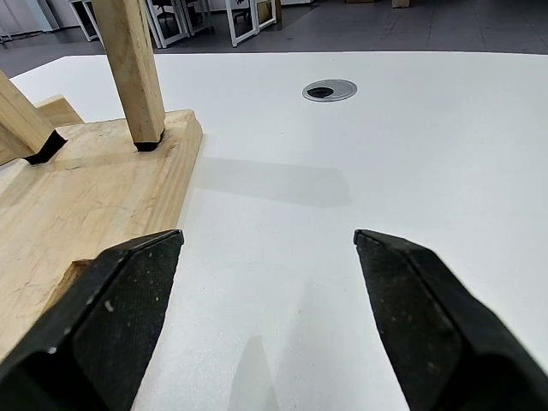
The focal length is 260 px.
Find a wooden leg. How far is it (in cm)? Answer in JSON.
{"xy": [121, 17], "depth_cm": 17.4}
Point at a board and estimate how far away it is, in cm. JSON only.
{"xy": [104, 193], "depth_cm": 19.4}
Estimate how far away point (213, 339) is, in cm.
13.8
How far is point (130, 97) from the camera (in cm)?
20.3
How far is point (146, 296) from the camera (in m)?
0.072
